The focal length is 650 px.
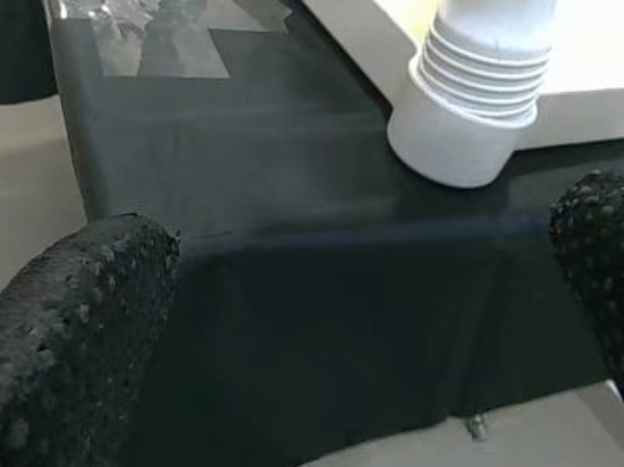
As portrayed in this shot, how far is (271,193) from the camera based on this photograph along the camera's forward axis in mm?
244

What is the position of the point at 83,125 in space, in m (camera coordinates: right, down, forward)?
(-0.087, -0.041, 0.244)

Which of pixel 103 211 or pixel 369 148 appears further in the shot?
pixel 369 148

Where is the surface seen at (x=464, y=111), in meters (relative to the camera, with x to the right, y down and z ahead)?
(0.060, -0.048, 0.250)

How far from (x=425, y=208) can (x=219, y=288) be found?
91 millimetres

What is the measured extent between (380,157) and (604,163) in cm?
12.5

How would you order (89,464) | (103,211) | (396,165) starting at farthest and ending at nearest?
(396,165), (103,211), (89,464)

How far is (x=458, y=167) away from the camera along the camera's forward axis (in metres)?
0.264

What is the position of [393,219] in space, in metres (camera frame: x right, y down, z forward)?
(0.032, -0.006, 0.251)

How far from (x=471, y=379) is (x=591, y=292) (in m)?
0.226

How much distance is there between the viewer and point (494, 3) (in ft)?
0.747

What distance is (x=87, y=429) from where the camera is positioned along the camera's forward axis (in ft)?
0.241

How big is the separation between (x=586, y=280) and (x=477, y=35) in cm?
16.7

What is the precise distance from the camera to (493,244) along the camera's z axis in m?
0.261

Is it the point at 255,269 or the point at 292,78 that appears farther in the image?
the point at 292,78

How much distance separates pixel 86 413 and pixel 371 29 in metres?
0.289

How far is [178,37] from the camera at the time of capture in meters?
0.312

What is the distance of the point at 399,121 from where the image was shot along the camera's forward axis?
10.83 inches

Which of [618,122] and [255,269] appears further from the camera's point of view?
[618,122]

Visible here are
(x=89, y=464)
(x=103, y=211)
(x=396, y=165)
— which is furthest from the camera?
(x=396, y=165)

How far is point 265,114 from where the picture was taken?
0.933 ft

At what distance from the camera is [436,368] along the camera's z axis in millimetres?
291
